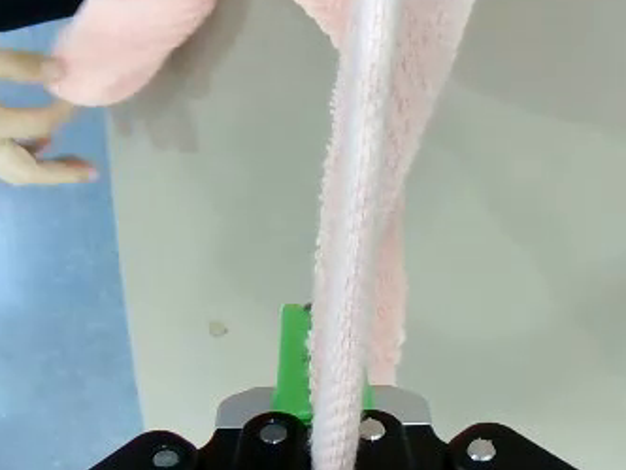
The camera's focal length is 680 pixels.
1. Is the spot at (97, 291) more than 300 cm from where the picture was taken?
Nope.
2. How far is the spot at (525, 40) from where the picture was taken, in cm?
44.0 cm.
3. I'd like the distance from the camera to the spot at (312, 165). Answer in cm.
52.9 cm.
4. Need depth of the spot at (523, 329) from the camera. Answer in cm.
51.0 cm.
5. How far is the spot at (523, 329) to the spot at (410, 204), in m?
0.131 m.
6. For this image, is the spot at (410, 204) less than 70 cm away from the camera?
Yep.
